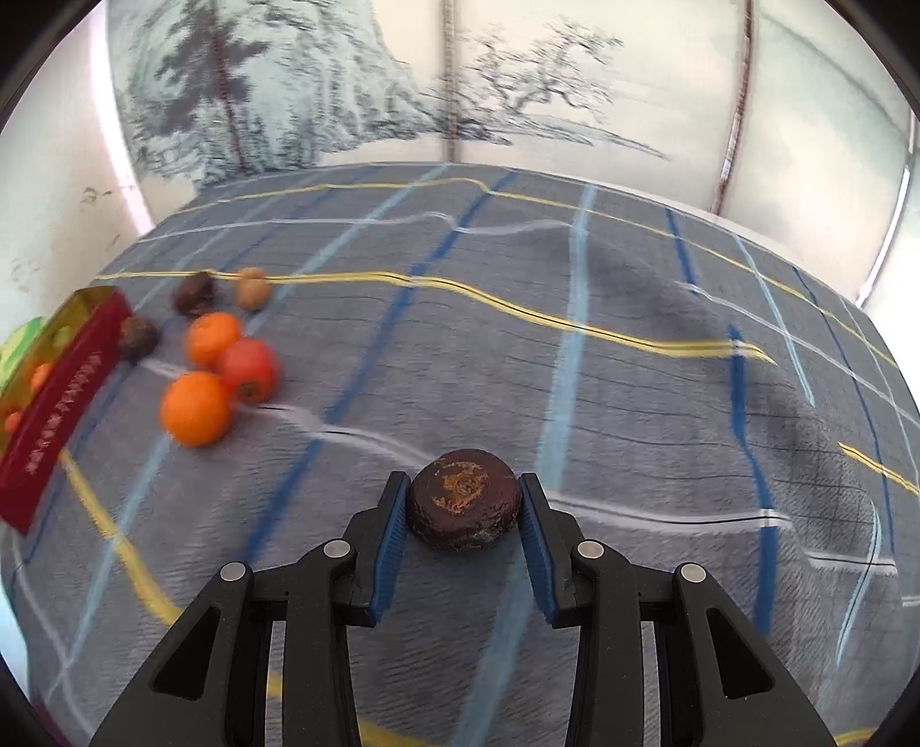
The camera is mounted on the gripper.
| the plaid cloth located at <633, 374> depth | 18 cm |
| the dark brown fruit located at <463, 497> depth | 10 cm |
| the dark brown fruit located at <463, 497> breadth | 3 cm |
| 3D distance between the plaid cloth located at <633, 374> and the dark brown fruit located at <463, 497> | 12 cm |
